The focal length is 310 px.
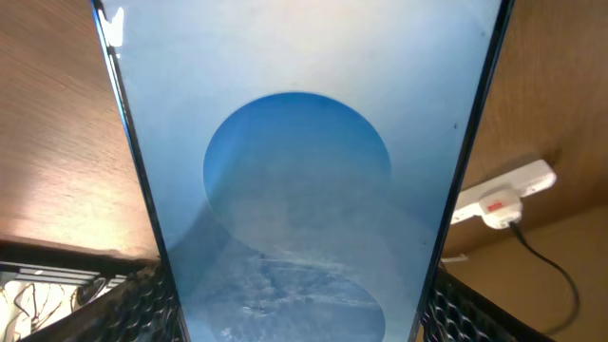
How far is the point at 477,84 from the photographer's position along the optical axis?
0.205 ft

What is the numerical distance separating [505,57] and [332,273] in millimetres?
260

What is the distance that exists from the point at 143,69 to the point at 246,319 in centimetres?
7.4

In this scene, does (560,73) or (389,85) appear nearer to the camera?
(389,85)

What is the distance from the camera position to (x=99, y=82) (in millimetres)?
199

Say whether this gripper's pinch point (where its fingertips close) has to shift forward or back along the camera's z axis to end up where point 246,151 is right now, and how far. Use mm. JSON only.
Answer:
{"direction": "back", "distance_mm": 23}

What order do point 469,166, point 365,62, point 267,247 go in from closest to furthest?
point 365,62 → point 267,247 → point 469,166

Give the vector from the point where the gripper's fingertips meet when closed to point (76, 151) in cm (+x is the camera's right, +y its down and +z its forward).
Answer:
(-18.3, -5.0, 15.1)

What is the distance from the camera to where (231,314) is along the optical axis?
92 mm

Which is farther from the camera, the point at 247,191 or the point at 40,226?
the point at 40,226

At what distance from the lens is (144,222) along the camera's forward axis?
35.9cm

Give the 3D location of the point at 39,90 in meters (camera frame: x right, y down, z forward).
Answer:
(-0.171, -0.052, 0.197)

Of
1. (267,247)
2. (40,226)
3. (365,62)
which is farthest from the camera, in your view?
(40,226)

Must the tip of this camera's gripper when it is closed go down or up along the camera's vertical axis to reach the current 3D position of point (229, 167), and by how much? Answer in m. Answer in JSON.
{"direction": "up", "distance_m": 0.035}

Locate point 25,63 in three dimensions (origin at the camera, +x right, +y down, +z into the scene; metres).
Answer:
(-0.165, -0.064, 0.181)

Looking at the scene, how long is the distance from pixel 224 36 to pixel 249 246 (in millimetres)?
51

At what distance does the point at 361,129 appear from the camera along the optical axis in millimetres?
69

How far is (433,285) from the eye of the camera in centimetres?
8.8

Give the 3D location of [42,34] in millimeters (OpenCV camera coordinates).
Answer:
(-146, -76, 170)

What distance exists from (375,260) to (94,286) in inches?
18.55

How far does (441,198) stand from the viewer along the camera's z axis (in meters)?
0.076

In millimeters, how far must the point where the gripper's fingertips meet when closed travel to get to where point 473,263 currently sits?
819

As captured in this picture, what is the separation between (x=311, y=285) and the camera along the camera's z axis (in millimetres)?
88

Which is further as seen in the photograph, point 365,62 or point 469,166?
point 469,166

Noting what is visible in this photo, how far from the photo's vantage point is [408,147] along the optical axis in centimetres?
7.0
